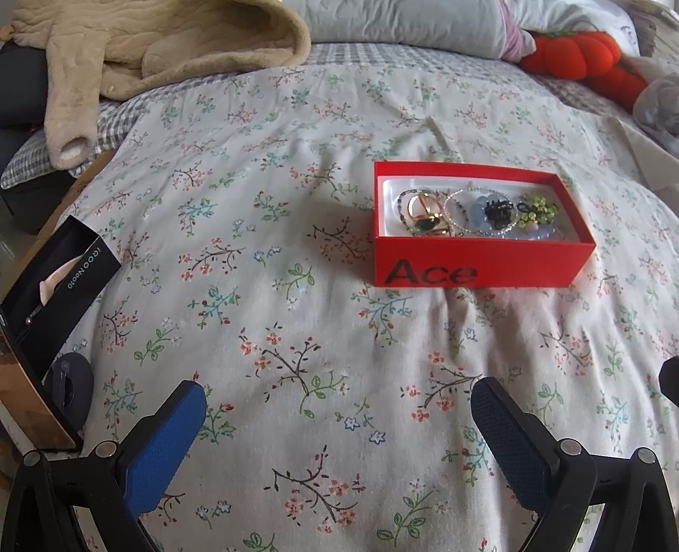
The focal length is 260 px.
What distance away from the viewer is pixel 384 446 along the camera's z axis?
6.76 inches

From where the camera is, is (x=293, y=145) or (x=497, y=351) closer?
(x=497, y=351)

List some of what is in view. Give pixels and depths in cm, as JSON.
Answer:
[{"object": "floral bedspread", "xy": [297, 340], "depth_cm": 22.3}, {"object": "small black clip", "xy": [498, 211], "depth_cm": 22.3}, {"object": "open red box", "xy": [482, 263], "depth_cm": 21.5}, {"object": "green beaded flower ornament", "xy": [541, 211], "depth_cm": 21.6}]

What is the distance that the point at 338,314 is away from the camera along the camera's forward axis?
235mm

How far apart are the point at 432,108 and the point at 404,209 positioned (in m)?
0.319

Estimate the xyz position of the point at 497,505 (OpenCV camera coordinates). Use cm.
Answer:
(9.6, 13.5, 13.9)

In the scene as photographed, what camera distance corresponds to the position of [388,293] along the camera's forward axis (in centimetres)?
24.4

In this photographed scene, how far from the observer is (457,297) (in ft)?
0.778

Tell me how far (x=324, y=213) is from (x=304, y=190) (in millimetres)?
44

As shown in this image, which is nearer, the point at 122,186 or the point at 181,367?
the point at 181,367

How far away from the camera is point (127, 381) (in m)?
0.197

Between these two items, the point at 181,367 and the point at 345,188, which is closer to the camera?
the point at 181,367

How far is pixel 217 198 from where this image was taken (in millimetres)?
309

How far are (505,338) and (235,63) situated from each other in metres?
0.616

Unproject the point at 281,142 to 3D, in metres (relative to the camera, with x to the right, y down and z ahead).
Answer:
(-0.078, -0.190, 0.378)

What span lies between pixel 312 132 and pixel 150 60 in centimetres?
67.1

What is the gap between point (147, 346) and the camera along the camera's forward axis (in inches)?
8.43

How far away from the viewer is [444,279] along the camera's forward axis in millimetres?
234
